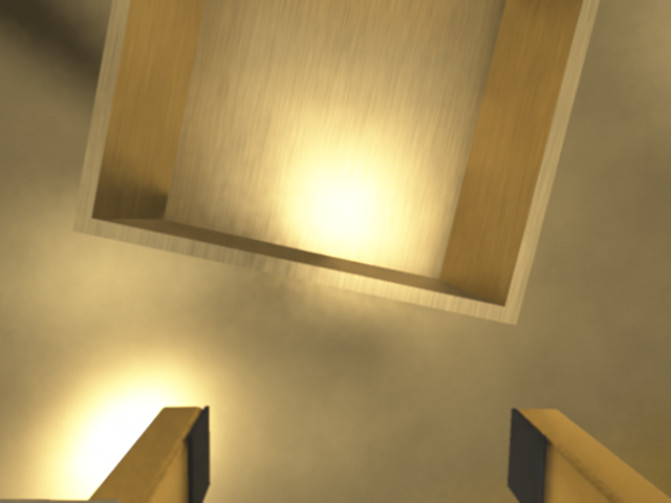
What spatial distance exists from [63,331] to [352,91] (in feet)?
0.744

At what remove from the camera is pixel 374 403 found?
251 millimetres

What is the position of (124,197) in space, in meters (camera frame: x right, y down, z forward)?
(-0.096, -0.024, 0.173)

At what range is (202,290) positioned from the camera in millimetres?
236

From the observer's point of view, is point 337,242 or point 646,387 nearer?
point 337,242

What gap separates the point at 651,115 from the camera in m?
0.252

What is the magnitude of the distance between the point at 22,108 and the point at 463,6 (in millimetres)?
265

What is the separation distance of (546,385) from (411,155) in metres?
0.172

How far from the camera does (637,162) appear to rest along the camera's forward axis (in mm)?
253

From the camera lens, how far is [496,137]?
0.209 meters

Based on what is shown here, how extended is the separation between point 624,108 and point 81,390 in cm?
37.8

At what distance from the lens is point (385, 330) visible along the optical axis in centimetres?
24.8

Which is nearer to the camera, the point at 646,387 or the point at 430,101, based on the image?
the point at 430,101

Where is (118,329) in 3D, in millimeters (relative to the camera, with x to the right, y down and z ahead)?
(-133, 48, 234)

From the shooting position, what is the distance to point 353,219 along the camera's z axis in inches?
9.37

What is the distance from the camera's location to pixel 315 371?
0.807 feet

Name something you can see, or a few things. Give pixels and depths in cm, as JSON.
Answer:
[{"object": "bin", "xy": [339, 139], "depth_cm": 23.4}]
